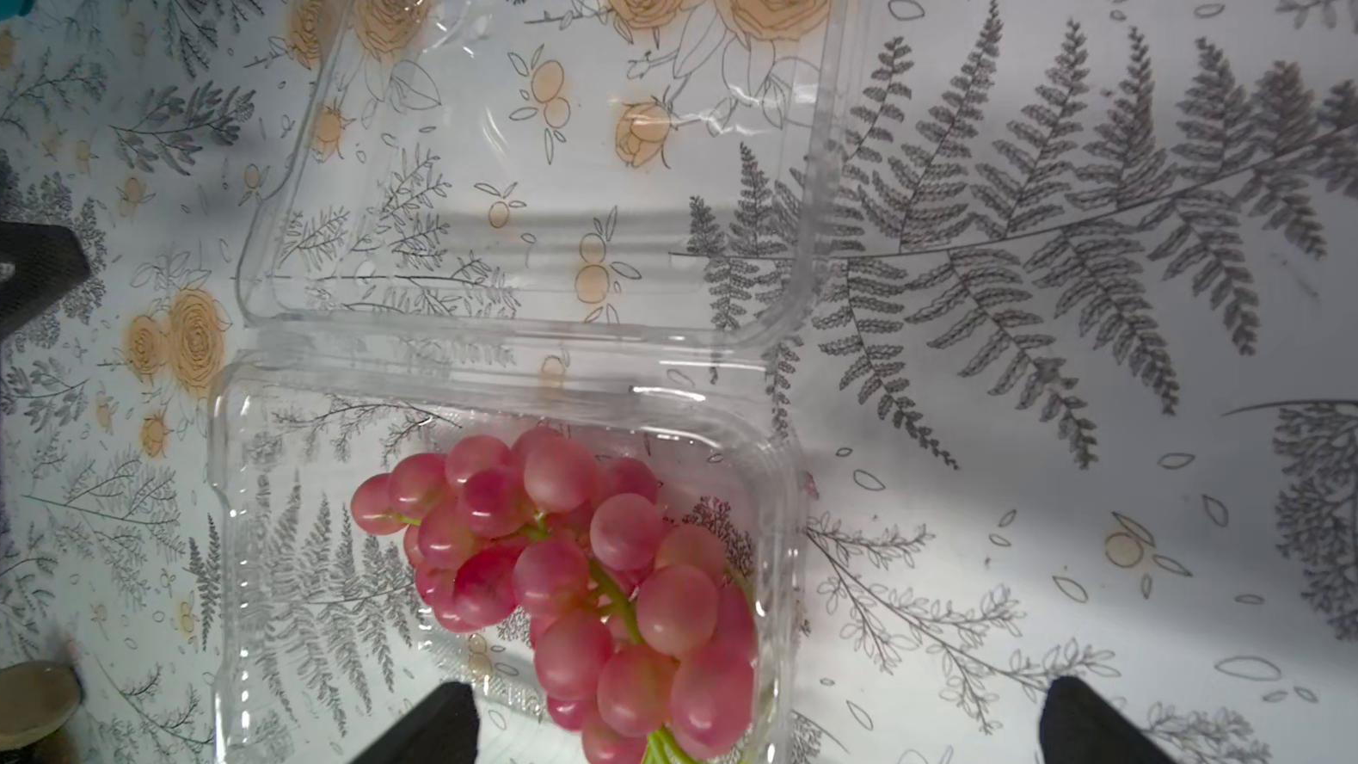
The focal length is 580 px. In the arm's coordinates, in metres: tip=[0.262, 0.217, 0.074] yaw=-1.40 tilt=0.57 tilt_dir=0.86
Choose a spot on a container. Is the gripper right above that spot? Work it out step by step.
Container: pixel (471, 280)
Where the gripper would land: (845, 578)
Offset right in the image ≈ -0.130 m
Offset up in the image ≈ 0.078 m
Image right, in the arm's axes = (cos(yaw), sin(yaw)) = (cos(-1.40), sin(-1.40)) = (0.170, -0.985)
Image up, in the arm's axes = (-sin(yaw), cos(yaw)) = (0.985, 0.170)
Move = offset right * image right + offset up * image up = -0.130 * (0.170, -0.985) + 0.078 * (0.985, 0.170) = (0.055, 0.141) m
New position = tip + move = (0.262, 0.217) + (0.055, 0.141) = (0.317, 0.358) m
Length of the move = sqrt(0.055^2 + 0.141^2) = 0.151 m
Lined up (within 0.02 m)? 0.151 >= 0.02, so no
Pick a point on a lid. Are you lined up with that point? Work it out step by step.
Lid: pixel (563, 126)
Where the gripper would land: (845, 578)
Offset right in the image ≈ -0.090 m
Offset up in the image ≈ 0.121 m
Image right, in the arm's axes = (cos(yaw), sin(yaw)) = (cos(-1.40), sin(-1.40)) = (0.170, -0.985)
Image up, in the arm's axes = (-sin(yaw), cos(yaw)) = (0.985, 0.170)
Move = offset right * image right + offset up * image up = -0.090 * (0.170, -0.985) + 0.121 * (0.985, 0.170) = (0.104, 0.109) m
New position = tip + move = (0.262, 0.217) + (0.104, 0.109) = (0.366, 0.326) m
Length of the move = sqrt(0.104^2 + 0.109^2) = 0.151 m
Lined up (within 0.02 m)? 0.151 >= 0.02, so no
